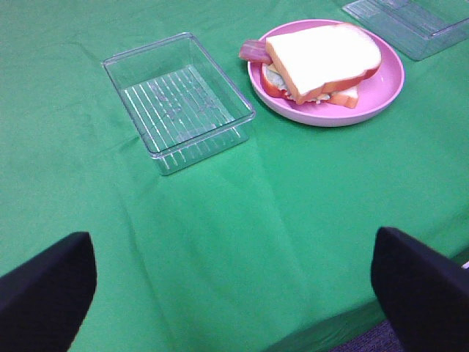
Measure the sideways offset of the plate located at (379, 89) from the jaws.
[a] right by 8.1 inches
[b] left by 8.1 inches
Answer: [a]
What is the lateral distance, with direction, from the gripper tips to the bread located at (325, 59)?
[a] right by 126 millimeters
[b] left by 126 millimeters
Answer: [a]
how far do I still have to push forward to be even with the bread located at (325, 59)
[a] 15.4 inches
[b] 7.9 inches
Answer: [a]
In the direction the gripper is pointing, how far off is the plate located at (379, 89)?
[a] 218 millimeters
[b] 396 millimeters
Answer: [b]
